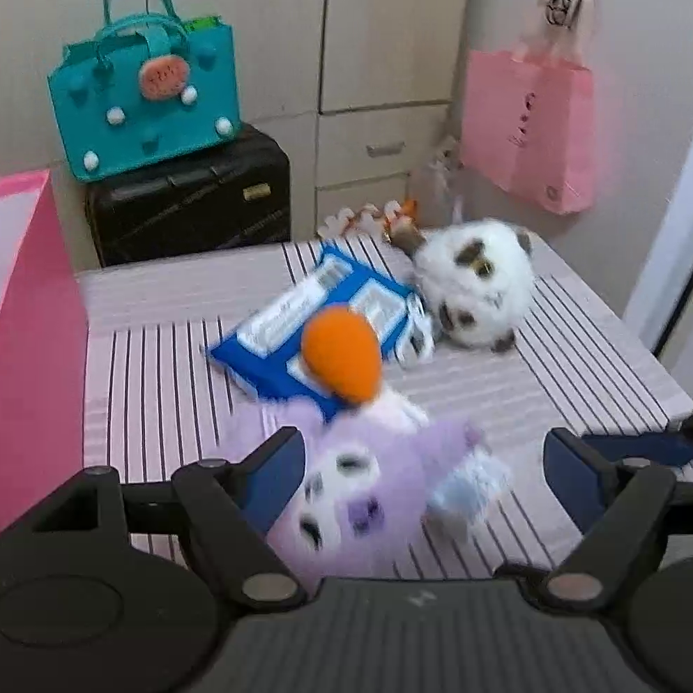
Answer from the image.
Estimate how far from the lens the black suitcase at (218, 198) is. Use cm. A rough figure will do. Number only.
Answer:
77
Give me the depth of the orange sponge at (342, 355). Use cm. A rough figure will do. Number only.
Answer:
25
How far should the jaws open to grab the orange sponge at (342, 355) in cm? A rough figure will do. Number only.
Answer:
5
